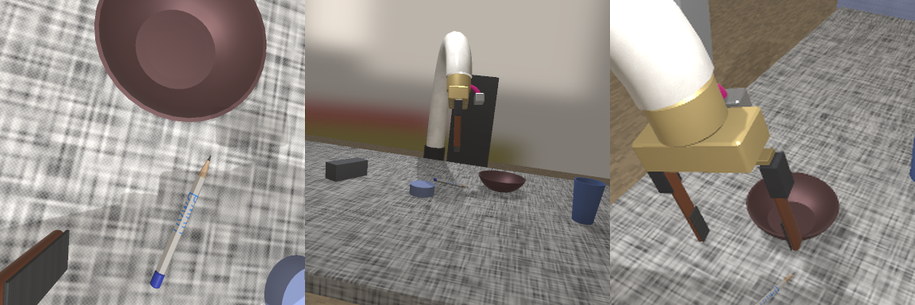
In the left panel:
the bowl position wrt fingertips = Left by 0.6 cm / up by 13.7 cm / forward by 10.5 cm
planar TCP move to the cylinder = Right by 8.0 cm / down by 6.6 cm
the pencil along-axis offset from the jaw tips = 8.9 cm
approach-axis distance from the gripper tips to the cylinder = 9.4 cm
